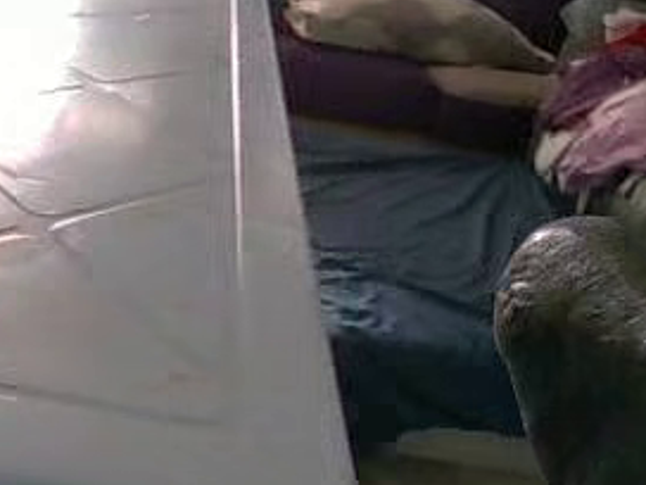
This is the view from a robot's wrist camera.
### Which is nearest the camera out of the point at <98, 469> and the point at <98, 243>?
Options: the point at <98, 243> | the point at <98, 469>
the point at <98, 469>

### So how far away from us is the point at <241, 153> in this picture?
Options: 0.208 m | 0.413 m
0.413 m

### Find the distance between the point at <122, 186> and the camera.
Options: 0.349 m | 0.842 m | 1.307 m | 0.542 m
0.349 m

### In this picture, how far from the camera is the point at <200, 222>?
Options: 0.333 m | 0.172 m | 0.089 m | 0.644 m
0.333 m

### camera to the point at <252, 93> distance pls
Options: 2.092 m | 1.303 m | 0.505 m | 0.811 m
0.505 m

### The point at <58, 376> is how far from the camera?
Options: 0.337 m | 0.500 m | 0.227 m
0.227 m

